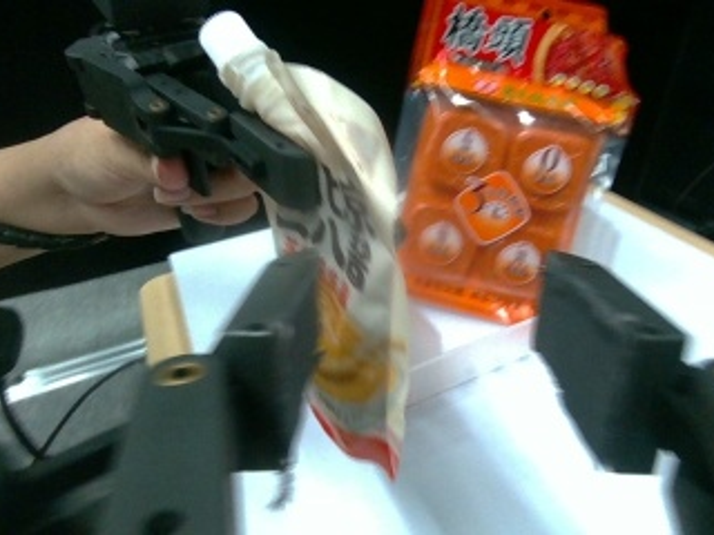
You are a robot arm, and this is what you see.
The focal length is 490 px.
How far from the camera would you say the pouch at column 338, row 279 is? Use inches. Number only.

6.8

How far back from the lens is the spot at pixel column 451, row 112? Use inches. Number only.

15.6

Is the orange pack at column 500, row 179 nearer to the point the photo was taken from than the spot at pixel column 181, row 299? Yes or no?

Yes

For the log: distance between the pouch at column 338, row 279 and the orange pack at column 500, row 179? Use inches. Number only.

10.4

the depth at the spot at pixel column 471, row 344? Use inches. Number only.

13.3

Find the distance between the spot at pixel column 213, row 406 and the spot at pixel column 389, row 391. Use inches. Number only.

4.6

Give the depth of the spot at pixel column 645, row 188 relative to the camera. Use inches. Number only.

57.4

